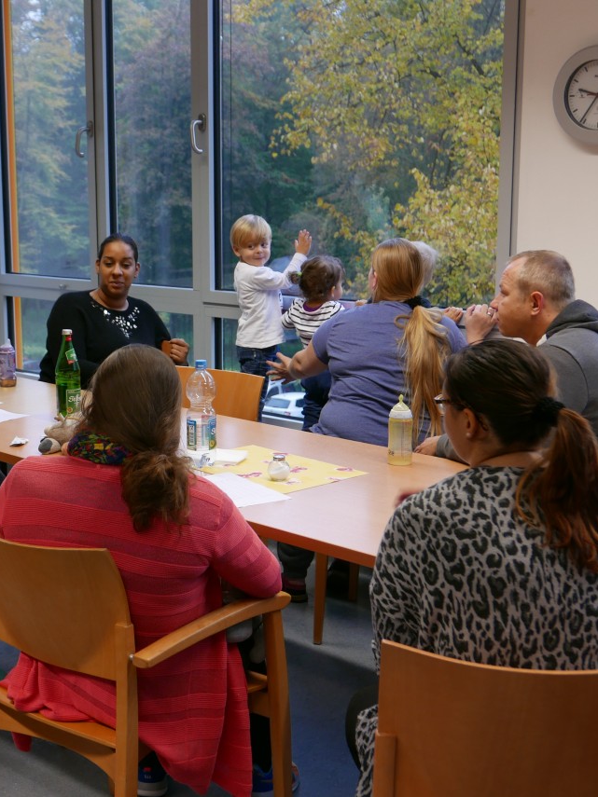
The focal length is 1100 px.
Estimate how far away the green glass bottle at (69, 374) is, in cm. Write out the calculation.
Endpoints: (65, 328), (69, 418)
Physical size ≈ 30.4 cm
Apparent size = √((69 - 65)² + (418 - 328)²) = 90 px
Depth = focal length · physical size / apparent size = 1100 · 30.4 / 90 = 371.6 cm
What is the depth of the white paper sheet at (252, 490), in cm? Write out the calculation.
Endpoints: (205, 477), (288, 498)
Physical size ≈ 21.1 cm
Apparent size = √((288 - 205)² + (498 - 477)²) = 86 px
Depth = focal length · physical size / apparent size = 1100 · 21.1 / 86 = 269.9 cm
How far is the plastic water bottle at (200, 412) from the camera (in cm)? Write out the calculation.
Endpoints: (200, 359), (201, 452)
Physical size ≈ 27.9 cm
Apparent size = √((201 - 200)² + (452 - 359)²) = 93 px
Depth = focal length · physical size / apparent size = 1100 · 27.9 / 93 = 330.0 cm
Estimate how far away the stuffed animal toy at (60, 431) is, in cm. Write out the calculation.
Endpoints: (40, 453), (83, 418)
Physical size ≈ 11.4 cm
Apparent size = √((83 - 40)² + (453 - 418)²) = 55 px
Depth = focal length · physical size / apparent size = 1100 · 11.4 / 55 = 228.0 cm
